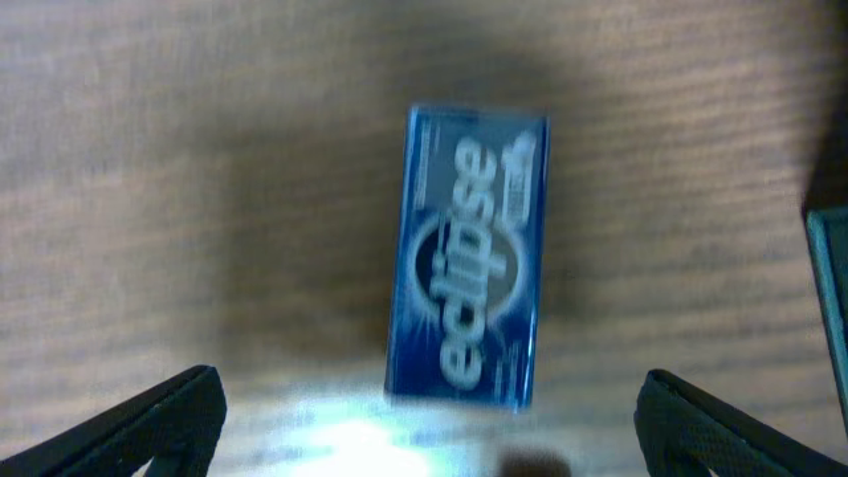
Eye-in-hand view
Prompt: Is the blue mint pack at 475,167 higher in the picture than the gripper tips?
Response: Yes.

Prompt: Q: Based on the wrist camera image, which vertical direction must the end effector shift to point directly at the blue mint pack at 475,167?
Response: Up, in the camera frame.

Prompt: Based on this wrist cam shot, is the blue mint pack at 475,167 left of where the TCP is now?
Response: No

